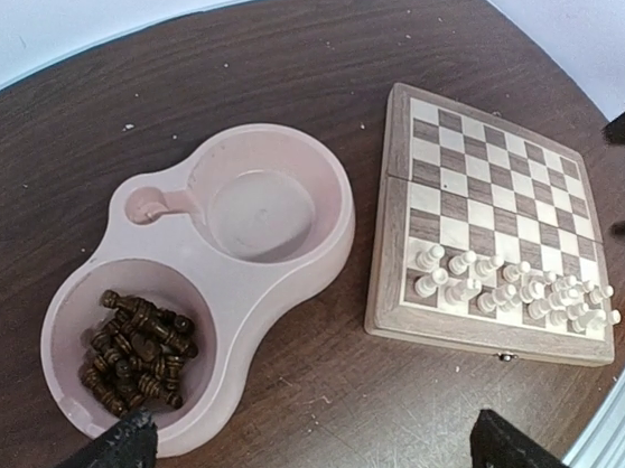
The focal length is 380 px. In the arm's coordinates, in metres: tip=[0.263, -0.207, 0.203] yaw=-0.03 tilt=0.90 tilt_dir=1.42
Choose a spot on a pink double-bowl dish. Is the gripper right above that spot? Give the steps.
Pink double-bowl dish: at (230, 235)
Where the gripper would land: (275, 424)
Gap right in the picture ≈ -0.044 m
Gap up in the picture ≈ 0.149 m
Picture right, in the arm's axes = (cos(yaw), sin(yaw)) = (cos(-0.03), sin(-0.03)) = (1.000, -0.030)
Picture up, in the arm's axes = (-sin(yaw), cos(yaw)) = (0.030, 1.000)
Move = gap right × picture right + gap up × picture up = -0.044 × (1.000, -0.030) + 0.149 × (0.030, 1.000) = (-0.040, 0.150) m
New position = tip + move = (0.263, -0.207) + (-0.040, 0.150) = (0.223, -0.057) m
Distance to move = √((-0.040)² + 0.150²) = 0.155 m
Lined up (within 0.02 m)? 0.155 ≥ 0.02, so no
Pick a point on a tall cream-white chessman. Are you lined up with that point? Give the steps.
Tall cream-white chessman: at (427, 284)
Where the gripper would land: (275, 424)
Gap right in the picture ≈ 0.115 m
Gap up in the picture ≈ 0.105 m
Picture right, in the arm's axes = (cos(yaw), sin(yaw)) = (cos(-0.03), sin(-0.03)) = (1.000, -0.030)
Picture up, in the arm's axes = (-sin(yaw), cos(yaw)) = (0.030, 1.000)
Move = gap right × picture right + gap up × picture up = 0.115 × (1.000, -0.030) + 0.105 × (0.030, 1.000) = (0.118, 0.102) m
New position = tip + move = (0.263, -0.207) + (0.118, 0.102) = (0.381, -0.105) m
Distance to move = √(0.118² + 0.102²) = 0.156 m
Lined up (within 0.02 m)? 0.156 ≥ 0.02, so no
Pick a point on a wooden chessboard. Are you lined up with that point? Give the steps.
Wooden chessboard: at (472, 181)
Where the gripper would land: (275, 424)
Gap right in the picture ≈ 0.187 m
Gap up in the picture ≈ 0.223 m
Picture right, in the arm's axes = (cos(yaw), sin(yaw)) = (cos(-0.03), sin(-0.03)) = (1.000, -0.030)
Picture up, in the arm's axes = (-sin(yaw), cos(yaw)) = (0.030, 1.000)
Move = gap right × picture right + gap up × picture up = 0.187 × (1.000, -0.030) + 0.223 × (0.030, 1.000) = (0.194, 0.217) m
New position = tip + move = (0.263, -0.207) + (0.194, 0.217) = (0.457, 0.010) m
Distance to move = √(0.194² + 0.217²) = 0.291 m
Lined up (within 0.02 m)? 0.291 ≥ 0.02, so no
